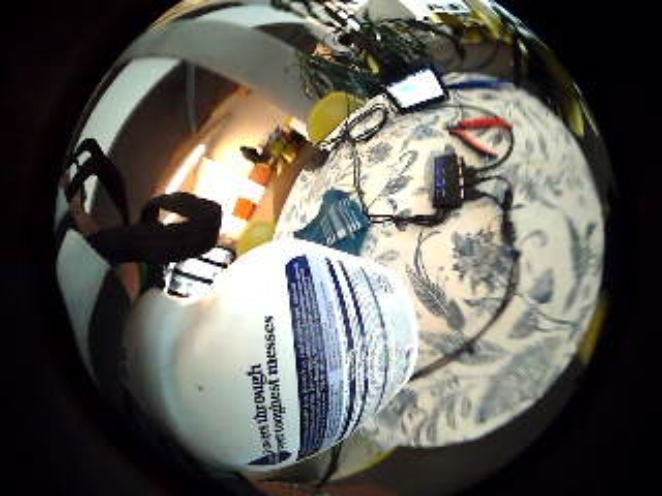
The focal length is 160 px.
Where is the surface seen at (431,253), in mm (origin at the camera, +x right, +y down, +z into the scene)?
(125, 19, 185)

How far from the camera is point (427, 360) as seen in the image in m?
0.14

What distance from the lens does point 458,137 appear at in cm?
18.5

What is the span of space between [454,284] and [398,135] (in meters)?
0.31

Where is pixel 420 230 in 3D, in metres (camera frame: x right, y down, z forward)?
(0.120, -0.012, 0.203)

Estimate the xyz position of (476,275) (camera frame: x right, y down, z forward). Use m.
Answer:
(0.159, 0.042, 0.135)

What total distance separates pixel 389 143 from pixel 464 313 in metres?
0.34

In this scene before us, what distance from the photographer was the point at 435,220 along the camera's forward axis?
0.19m

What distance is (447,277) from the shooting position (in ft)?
0.52

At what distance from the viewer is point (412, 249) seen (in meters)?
0.21

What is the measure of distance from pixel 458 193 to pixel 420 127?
188mm

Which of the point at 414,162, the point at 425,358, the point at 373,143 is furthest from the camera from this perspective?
the point at 373,143

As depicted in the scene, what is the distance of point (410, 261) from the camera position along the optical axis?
0.20 meters

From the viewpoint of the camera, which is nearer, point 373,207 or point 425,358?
point 425,358

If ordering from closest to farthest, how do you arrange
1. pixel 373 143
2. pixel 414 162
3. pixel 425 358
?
pixel 425 358 < pixel 414 162 < pixel 373 143

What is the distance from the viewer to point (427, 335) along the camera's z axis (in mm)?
152

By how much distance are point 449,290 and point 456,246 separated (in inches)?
2.11

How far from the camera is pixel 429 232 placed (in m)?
0.19

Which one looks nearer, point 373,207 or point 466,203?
point 466,203

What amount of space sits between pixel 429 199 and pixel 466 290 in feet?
0.45

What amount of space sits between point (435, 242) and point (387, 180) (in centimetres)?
15.1

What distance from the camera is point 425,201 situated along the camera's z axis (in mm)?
211

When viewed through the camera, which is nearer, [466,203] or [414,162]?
[466,203]
